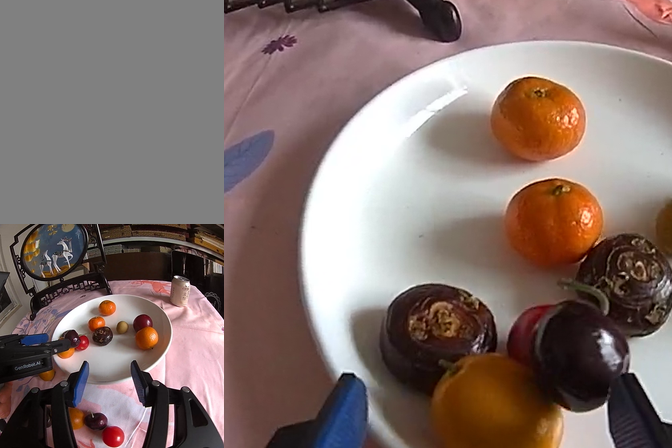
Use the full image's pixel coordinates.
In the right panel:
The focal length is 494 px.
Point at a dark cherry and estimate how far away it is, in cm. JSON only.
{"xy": [580, 358], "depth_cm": 12.3}
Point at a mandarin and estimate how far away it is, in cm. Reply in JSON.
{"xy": [496, 418], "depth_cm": 12.8}
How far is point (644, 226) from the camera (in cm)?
22.2
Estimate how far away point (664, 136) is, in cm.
25.7
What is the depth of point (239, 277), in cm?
19.1
